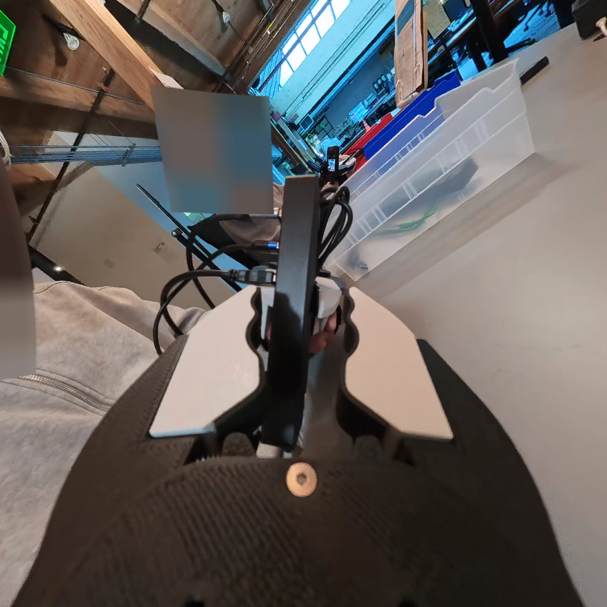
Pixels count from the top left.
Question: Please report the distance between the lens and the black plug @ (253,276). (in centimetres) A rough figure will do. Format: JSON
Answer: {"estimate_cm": 17}

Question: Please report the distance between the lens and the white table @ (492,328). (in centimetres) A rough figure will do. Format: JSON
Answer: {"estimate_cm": 19}

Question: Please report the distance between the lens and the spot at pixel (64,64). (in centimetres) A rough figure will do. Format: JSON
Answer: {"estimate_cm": 281}

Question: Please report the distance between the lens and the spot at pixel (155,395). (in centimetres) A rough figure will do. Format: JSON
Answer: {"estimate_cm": 7}

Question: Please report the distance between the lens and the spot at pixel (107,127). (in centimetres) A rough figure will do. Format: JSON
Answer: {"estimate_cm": 394}

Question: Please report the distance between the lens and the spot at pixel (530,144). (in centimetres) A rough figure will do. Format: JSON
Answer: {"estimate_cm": 30}

